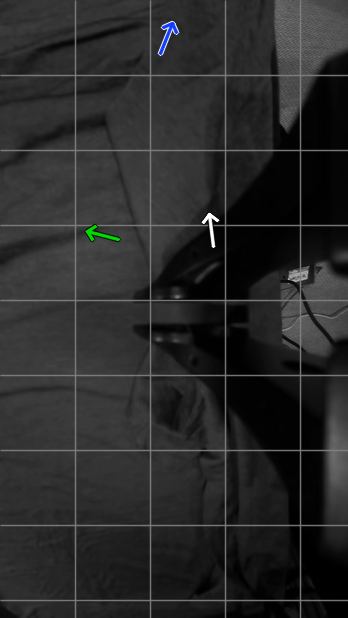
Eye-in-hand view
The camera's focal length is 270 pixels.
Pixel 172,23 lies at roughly 12.5 cm from the camera.
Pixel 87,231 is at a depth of 15.9 cm.
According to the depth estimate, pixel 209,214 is 15.5 cm from the camera.
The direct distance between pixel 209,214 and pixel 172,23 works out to 9.0 cm.
